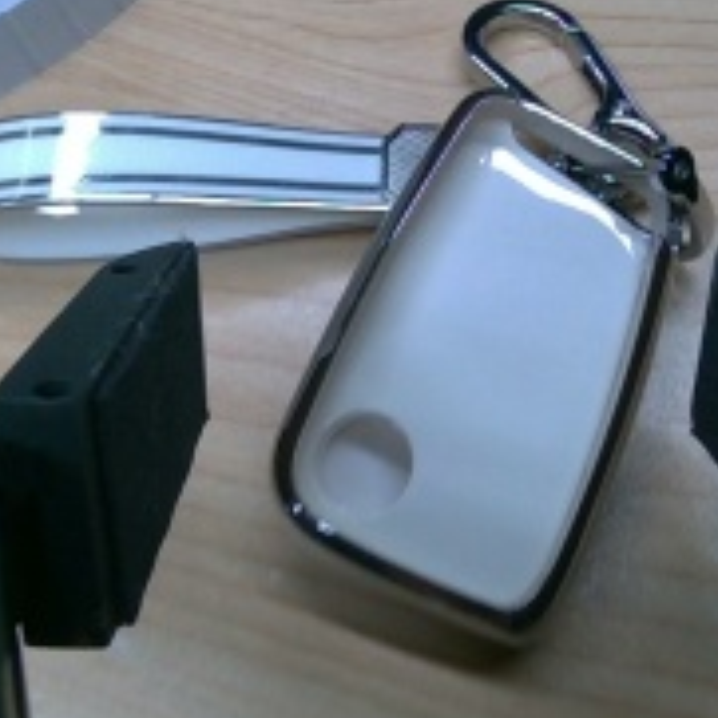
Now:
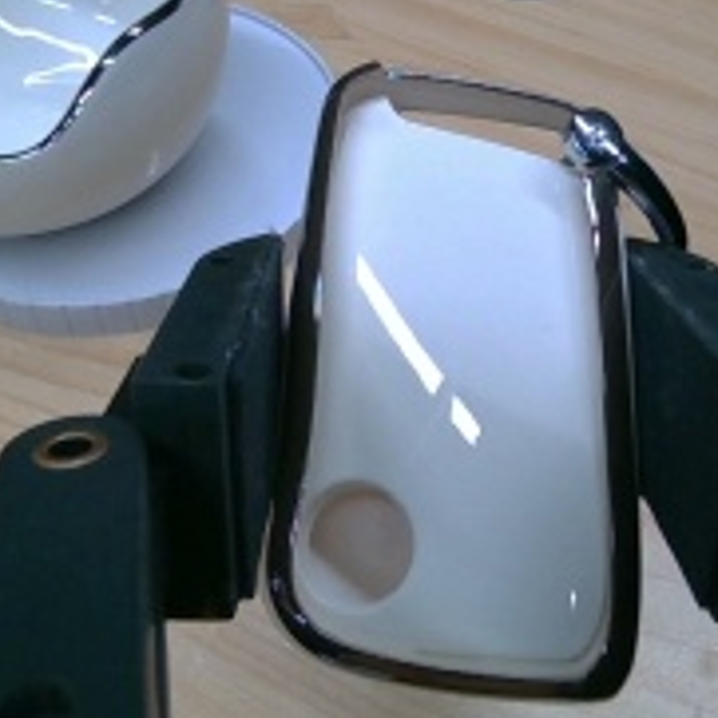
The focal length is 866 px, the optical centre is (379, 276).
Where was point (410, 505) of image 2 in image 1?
moved
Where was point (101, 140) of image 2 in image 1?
out of view
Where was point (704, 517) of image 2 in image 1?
on the gripper
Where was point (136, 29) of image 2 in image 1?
out of view
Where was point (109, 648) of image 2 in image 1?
on the gripper
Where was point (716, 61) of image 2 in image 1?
out of view
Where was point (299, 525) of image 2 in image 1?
on the gripper
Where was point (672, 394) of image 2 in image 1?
on the gripper
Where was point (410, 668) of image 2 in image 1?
on the gripper
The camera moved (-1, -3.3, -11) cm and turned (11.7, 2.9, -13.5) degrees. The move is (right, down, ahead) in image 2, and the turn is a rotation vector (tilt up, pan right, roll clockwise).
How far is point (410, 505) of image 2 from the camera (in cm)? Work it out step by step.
Same point in image 1: it moved, so can't triangulate
Depth ≈ 8.7 cm
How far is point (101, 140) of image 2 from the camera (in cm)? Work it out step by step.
Same point in image 1: out of view, so can't triangulate
Depth ≈ 23.1 cm
